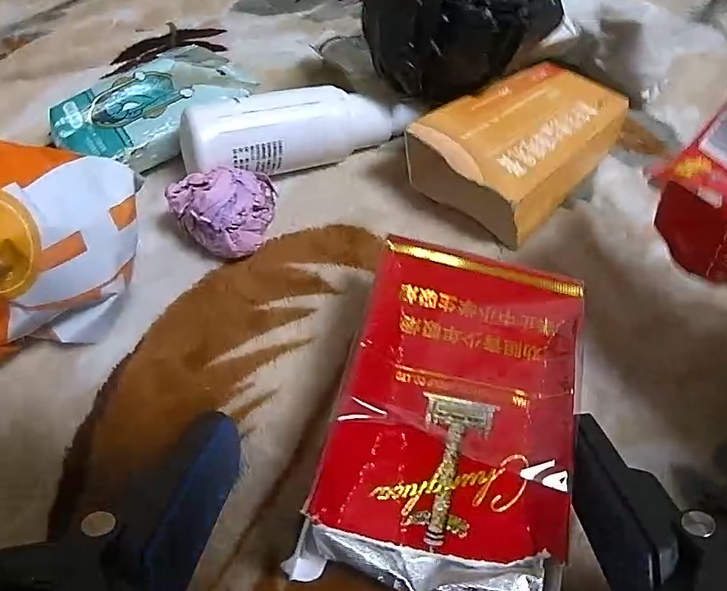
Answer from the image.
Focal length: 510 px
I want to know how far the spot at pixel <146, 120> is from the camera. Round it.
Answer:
Roughly 16 cm.
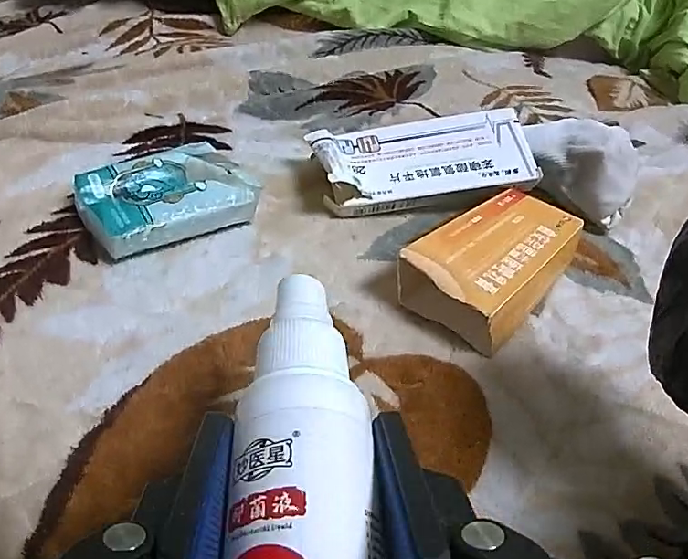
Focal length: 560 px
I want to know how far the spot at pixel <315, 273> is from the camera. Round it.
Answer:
Roughly 24 cm.
